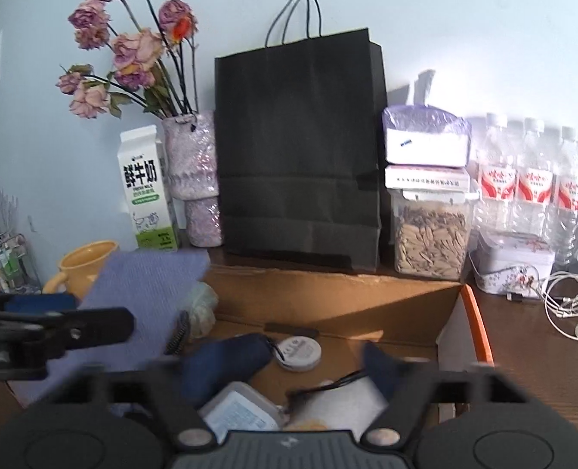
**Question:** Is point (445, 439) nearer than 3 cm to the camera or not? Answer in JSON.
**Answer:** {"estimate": false}

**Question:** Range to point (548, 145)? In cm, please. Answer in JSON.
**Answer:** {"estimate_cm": 34.2}

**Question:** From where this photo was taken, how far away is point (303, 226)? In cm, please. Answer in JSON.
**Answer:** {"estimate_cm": 46.7}

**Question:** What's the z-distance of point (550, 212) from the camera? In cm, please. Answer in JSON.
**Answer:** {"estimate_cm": 35.3}

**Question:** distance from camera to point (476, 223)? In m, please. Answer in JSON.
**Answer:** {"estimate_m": 0.398}

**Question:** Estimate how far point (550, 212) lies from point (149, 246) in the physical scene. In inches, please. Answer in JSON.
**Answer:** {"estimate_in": 26.1}

